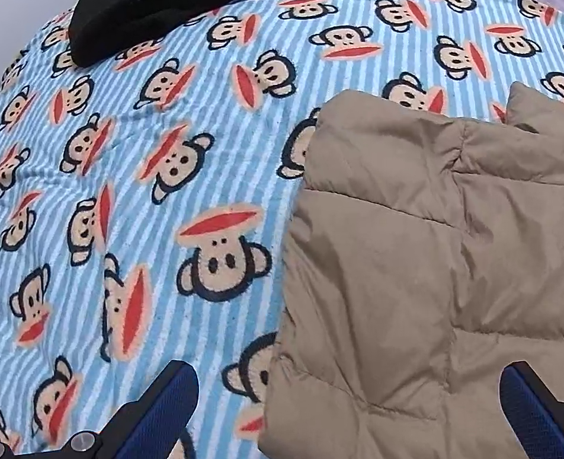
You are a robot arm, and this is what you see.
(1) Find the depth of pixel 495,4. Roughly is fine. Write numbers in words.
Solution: four hundred eight millimetres
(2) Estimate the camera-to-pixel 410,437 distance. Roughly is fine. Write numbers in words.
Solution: one hundred seventy millimetres
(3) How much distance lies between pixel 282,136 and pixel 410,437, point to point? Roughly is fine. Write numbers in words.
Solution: two hundred sixty-five millimetres
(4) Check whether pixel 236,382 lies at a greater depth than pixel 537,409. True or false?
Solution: true
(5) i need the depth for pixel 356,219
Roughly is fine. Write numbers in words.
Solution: two hundred eight millimetres
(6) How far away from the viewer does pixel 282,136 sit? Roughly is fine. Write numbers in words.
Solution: three hundred twenty-nine millimetres
